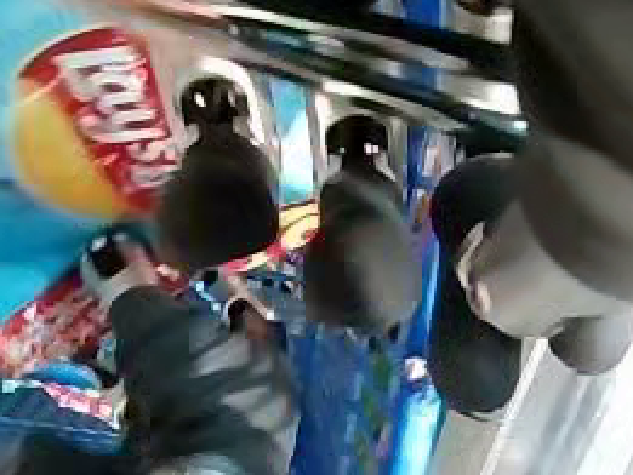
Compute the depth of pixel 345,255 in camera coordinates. Roughly 129 mm from the viewpoint.
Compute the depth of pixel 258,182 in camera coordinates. Roughly 128 mm from the viewpoint.
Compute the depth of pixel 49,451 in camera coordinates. Roughly 198 mm from the viewpoint.
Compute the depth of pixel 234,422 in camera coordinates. Roughly 222 mm from the viewpoint.
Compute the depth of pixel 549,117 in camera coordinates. Roughly 68 mm from the viewpoint.
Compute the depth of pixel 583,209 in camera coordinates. Roughly 71 mm from the viewpoint.
